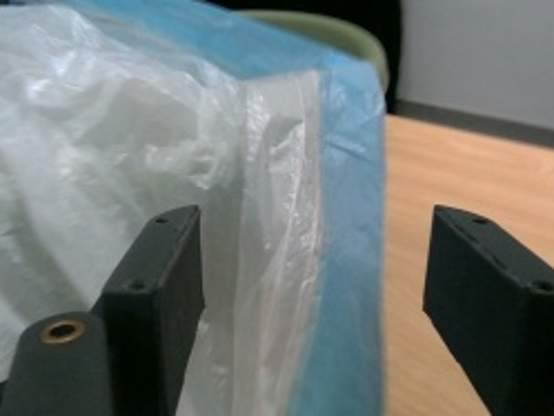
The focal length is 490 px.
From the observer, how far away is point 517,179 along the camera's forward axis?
46.3cm

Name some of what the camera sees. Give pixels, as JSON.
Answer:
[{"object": "white plastic bag", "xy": [25, 172]}, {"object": "pale green tub", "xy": [325, 30]}]

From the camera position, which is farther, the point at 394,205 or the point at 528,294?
the point at 394,205

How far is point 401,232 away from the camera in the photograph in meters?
0.41

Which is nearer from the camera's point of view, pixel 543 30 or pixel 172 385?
pixel 172 385

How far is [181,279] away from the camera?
8.6cm

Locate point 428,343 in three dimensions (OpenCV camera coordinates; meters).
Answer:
(0.097, 0.087, 0.310)

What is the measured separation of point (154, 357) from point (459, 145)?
0.51m

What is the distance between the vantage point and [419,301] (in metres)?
0.34

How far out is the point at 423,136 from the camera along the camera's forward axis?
561 millimetres

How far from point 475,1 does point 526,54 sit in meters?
0.25

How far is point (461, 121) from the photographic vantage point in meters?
1.92

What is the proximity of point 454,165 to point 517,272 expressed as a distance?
449 millimetres

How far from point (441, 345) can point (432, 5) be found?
1.74 metres

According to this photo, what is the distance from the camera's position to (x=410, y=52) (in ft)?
6.29

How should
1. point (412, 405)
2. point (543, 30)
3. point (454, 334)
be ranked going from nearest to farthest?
point (454, 334) → point (412, 405) → point (543, 30)

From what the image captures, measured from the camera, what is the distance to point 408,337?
31.6 cm

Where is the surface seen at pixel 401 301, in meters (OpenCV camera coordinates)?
(0.089, 0.067, 0.344)
